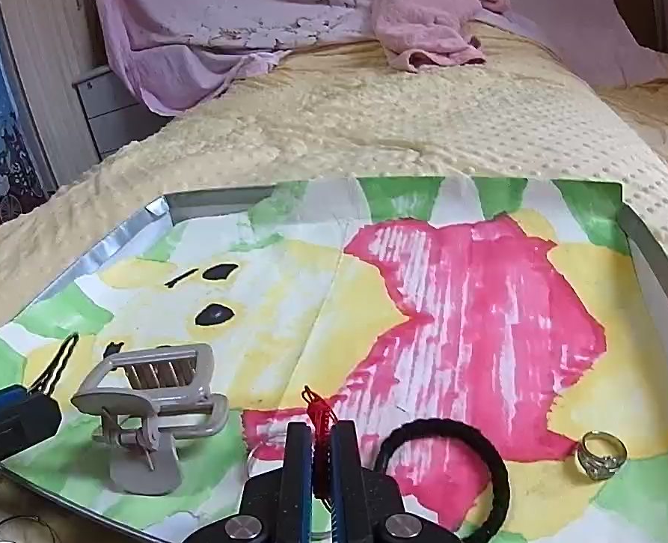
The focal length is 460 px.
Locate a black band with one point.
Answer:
(458, 472)

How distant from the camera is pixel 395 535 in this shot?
0.072 metres

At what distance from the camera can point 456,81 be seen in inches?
28.22

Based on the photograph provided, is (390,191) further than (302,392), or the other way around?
(390,191)

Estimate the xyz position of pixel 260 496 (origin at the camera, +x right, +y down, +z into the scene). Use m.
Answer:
(-0.015, 0.046, 0.087)

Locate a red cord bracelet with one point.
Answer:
(319, 413)

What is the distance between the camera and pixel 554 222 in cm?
27.0

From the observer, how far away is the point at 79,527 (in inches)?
5.44

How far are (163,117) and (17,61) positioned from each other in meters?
0.497

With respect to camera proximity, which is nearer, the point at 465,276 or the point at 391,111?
the point at 465,276

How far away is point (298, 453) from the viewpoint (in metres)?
0.100

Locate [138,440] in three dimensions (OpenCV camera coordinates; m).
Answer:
(-0.072, 0.061, 0.150)

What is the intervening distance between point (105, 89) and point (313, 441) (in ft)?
4.764

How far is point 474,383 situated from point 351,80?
31.21 inches

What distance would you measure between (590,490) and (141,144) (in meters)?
0.652

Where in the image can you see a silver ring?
(600, 454)

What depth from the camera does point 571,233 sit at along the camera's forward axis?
10.34 inches

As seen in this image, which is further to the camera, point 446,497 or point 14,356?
point 14,356

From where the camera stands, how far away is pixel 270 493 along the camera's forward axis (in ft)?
0.287

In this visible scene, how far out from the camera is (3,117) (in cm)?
91.0
